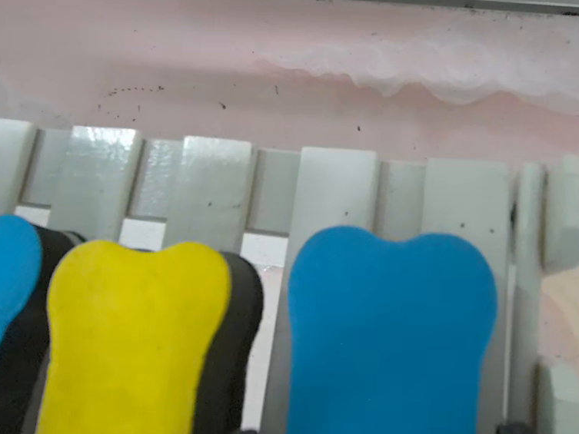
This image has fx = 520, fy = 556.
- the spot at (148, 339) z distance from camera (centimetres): 10.6
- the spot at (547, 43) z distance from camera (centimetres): 38.4
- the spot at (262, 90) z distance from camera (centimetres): 44.6
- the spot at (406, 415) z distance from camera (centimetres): 9.0
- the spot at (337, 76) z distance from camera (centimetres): 43.0
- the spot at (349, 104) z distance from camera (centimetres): 42.3
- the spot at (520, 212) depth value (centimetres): 10.9
